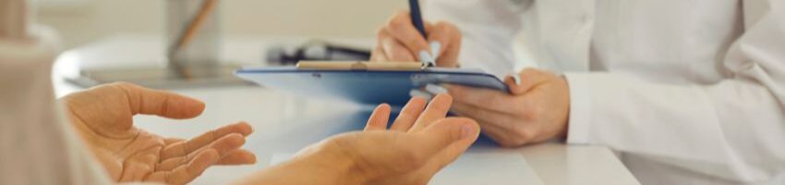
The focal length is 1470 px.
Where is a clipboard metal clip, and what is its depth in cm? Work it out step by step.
Location: (362, 66)
Edges: (297, 65), (430, 66)
Size in pixels = √((430 − 297)² + (66 − 65)²) = 133 px
True size ≈ 11.6 cm
Distance from the camera = focal length × true size ÷ size in pixels = 1470 × 11.6 ÷ 133 = 128.2 cm
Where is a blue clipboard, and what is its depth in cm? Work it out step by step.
Location: (364, 81)
Edges: (236, 74), (506, 85)
Size in pixels = √((506 − 236)² + (85 − 74)²) = 270 px
True size ≈ 24.8 cm
Distance from the camera = focal length × true size ÷ size in pixels = 1470 × 24.8 ÷ 270 = 135.0 cm
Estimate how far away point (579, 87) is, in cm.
142.7
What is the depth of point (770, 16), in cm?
137.7
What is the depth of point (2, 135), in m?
0.808
